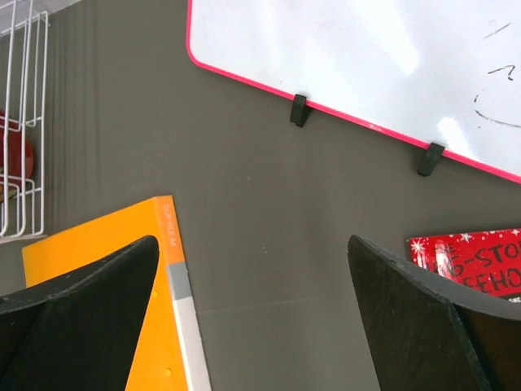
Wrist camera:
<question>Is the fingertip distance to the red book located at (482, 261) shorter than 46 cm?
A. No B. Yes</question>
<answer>B. Yes</answer>
